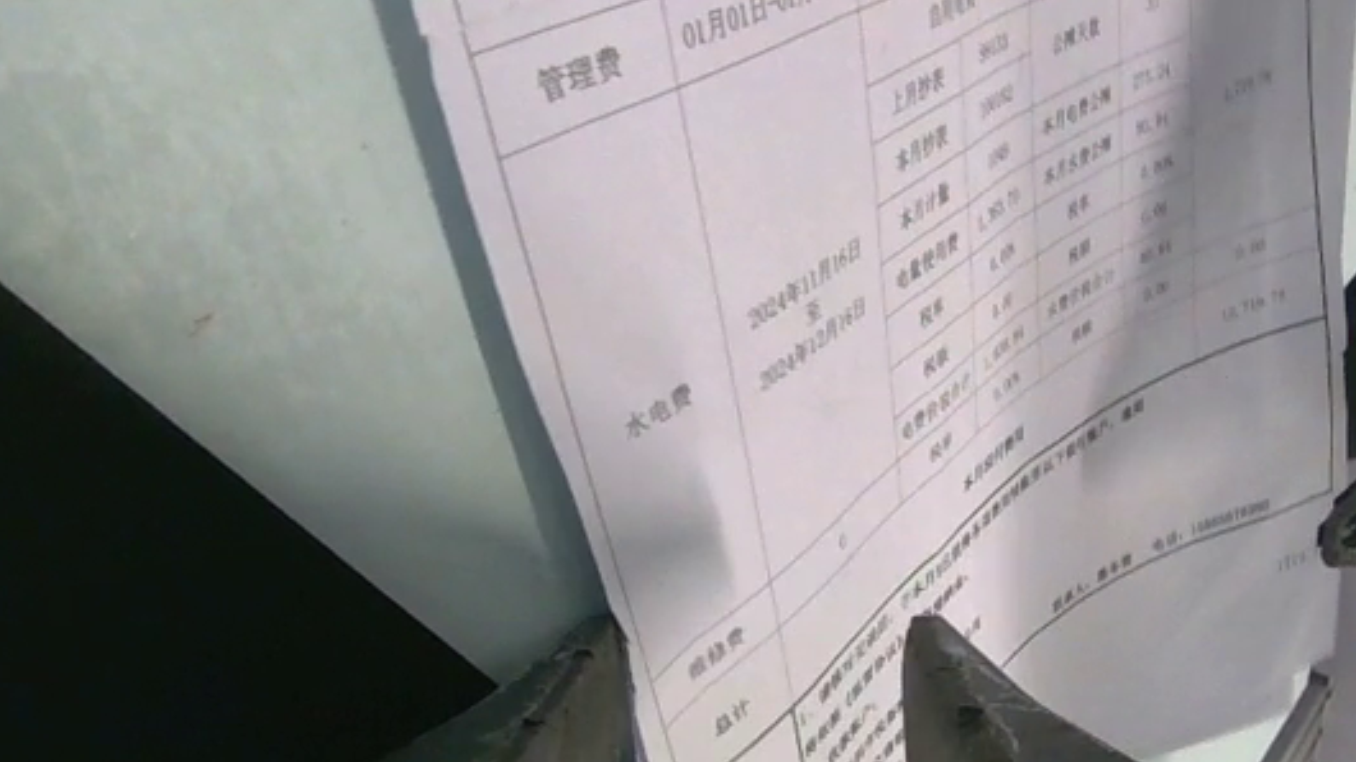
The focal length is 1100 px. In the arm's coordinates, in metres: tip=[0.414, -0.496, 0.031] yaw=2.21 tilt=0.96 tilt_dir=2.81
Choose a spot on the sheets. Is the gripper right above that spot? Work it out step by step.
Sheets: at (899, 269)
Where the gripper would land: (670, 606)
Error right in the picture ≈ 0.053 m
Error up in the picture ≈ 0.041 m
Picture right, in the arm's axes = (cos(yaw), sin(yaw)) = (cos(2.21), sin(2.21)) = (-0.597, 0.803)
Picture up, in the arm's axes = (-sin(yaw), cos(yaw)) = (-0.803, -0.597)
Move = error right × picture right + error up × picture up = 0.053 × (-0.597, 0.803) + 0.041 × (-0.803, -0.597) = (-0.065, 0.018) m
Target = tip + move = (0.414, -0.496) + (-0.065, 0.018) = (0.349, -0.478) m
Distance to move = √((-0.065)² + 0.018²) = 0.067 m
Lined up (within 0.02 m)? 0.067 ≥ 0.02, so no
